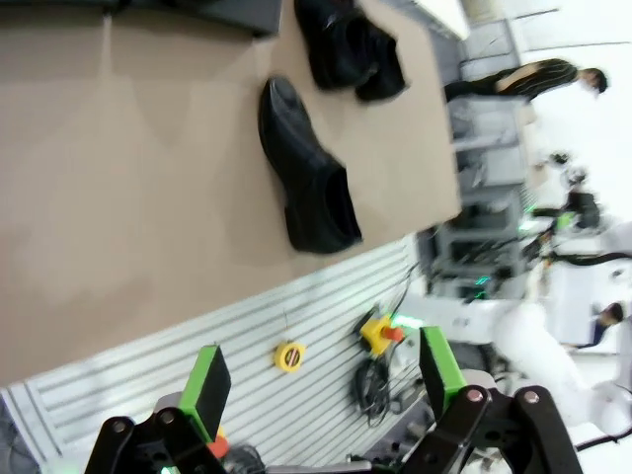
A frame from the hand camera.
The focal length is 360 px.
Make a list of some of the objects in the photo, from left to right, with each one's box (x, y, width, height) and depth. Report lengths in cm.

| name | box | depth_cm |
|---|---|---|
| black leather shoe | [259, 76, 102, 178] | 45.9 |
| yellow tape measure | [274, 342, 32, 30] | 68.1 |
| black leather shoe | [294, 0, 83, 90] | 50.0 |
| black leather shoe | [356, 26, 51, 76] | 59.9 |

